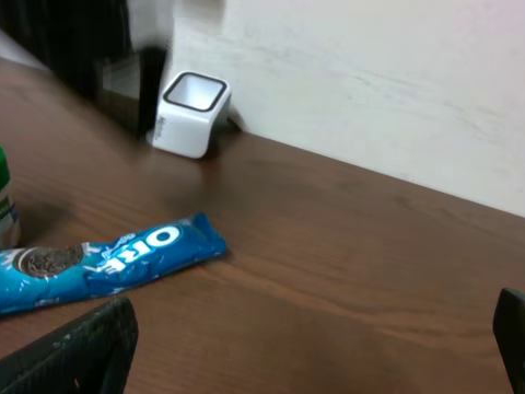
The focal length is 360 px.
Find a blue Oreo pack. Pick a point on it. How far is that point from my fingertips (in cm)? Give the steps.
Where the fingertips would meet: at (308, 326), depth ≈ 9.5 cm
Blue Oreo pack: at (20, 279), depth ≈ 24.3 cm
Forward = object depth - fingertip depth = 24.3 - 9.5 = 14.8 cm
Right of the fingertips ≈ -20.0 cm
Down from the fingertips ≈ 2.3 cm
Straight-line distance = sqrt(forward^2 + right^2 + down^2) = sqrt(14.8^2 + (-20.0)^2 + 2.3^2) = 25.0 cm
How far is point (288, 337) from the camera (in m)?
0.289
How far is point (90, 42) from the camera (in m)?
0.167
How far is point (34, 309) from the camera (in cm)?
25.4
